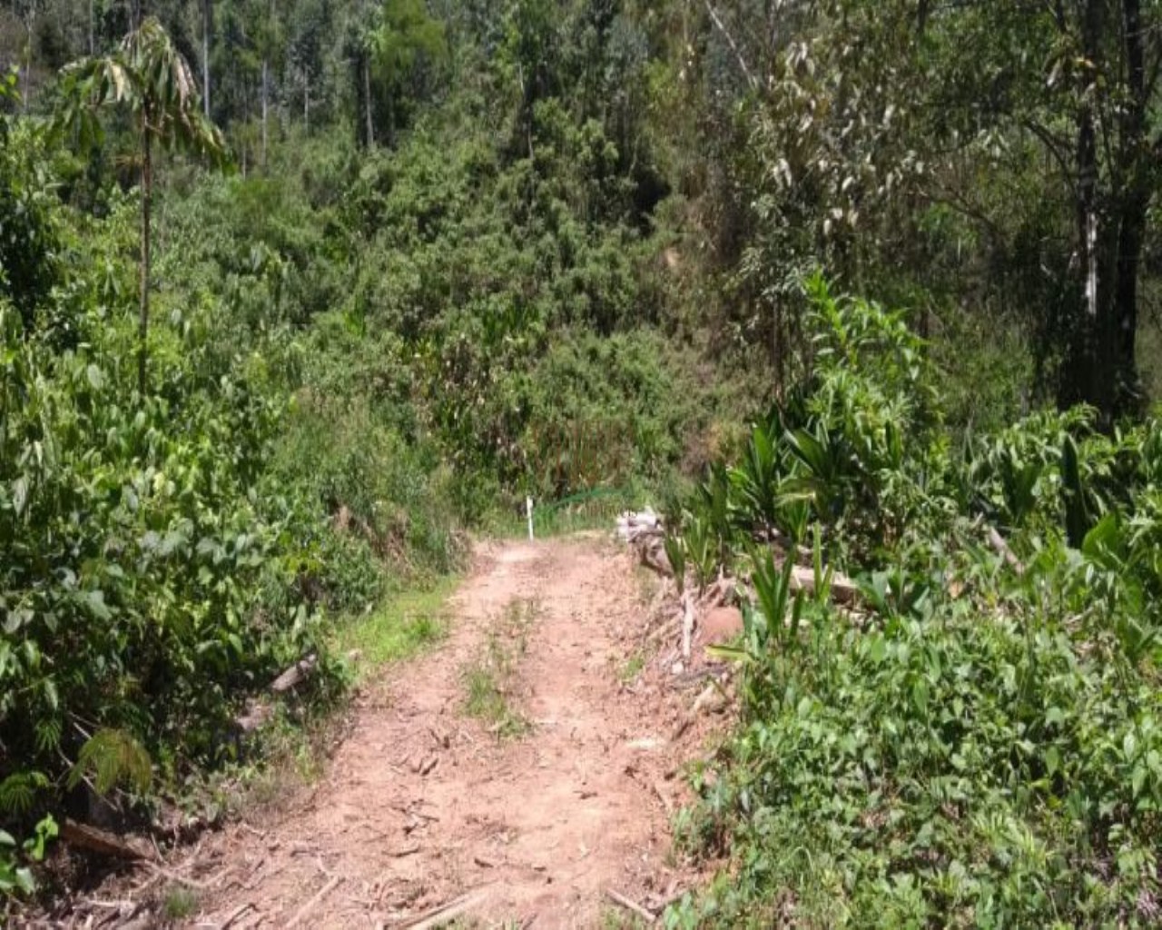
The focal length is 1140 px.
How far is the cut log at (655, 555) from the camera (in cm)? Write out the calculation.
Opposite edges: (648, 533), (661, 575)
Real size ≈ 30.5 cm
Size in the image = √((661 - 648)² + (575 - 533)²) = 44 px
Distance from the camera = focal length × real size / size in the image = 1140 × 30.5 / 44 = 790.2 cm
